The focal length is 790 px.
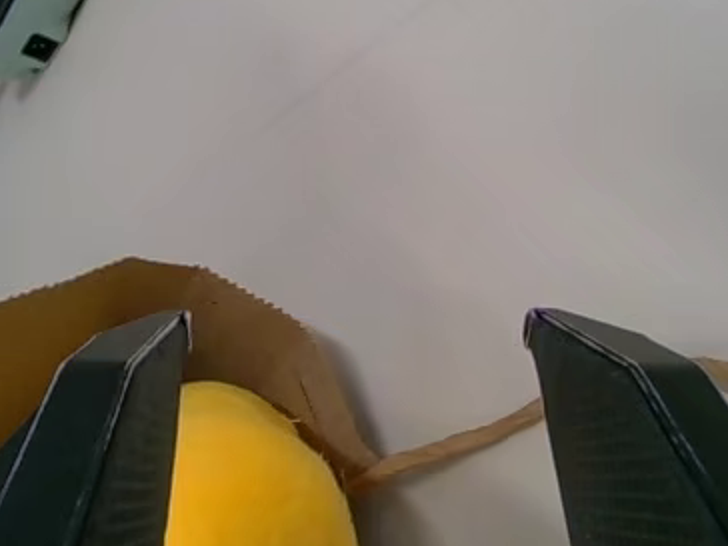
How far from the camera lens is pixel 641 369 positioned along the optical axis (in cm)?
7.7

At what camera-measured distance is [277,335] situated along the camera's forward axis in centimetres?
19.1

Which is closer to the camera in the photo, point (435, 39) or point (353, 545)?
point (353, 545)

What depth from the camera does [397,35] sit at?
0.24 meters

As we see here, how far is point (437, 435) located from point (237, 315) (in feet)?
0.18

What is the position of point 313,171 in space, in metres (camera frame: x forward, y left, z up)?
(0.256, 0.017, 0.033)

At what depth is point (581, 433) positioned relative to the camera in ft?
0.29

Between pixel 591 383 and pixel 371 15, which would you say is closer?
pixel 591 383

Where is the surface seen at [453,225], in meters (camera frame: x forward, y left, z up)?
(0.195, -0.021, 0.012)

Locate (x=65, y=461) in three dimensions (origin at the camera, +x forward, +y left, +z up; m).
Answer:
(0.064, 0.025, -0.015)

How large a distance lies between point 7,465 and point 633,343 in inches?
2.47

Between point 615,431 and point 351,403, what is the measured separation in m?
0.13

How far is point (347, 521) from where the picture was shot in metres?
0.15

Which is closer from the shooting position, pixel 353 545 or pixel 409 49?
pixel 353 545

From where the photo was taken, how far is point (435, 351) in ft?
0.61

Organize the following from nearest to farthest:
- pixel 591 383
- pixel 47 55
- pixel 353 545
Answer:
1. pixel 591 383
2. pixel 353 545
3. pixel 47 55

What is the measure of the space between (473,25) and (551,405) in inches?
5.67

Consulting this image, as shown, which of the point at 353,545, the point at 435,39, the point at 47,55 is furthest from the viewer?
the point at 47,55

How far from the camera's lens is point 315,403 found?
0.19 metres

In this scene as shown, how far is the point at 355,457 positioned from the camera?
17.9cm

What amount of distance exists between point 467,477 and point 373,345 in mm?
51

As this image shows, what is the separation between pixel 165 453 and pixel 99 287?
0.09 metres

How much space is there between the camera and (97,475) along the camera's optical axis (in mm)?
62
